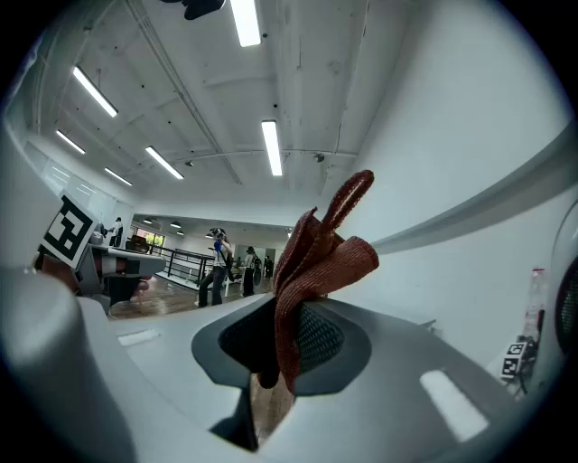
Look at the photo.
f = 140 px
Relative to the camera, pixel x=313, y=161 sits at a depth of 2.53 m.
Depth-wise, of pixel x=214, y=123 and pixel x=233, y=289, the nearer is pixel x=214, y=123.
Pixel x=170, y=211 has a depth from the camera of 3.69 m.
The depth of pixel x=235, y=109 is 1.69 m.
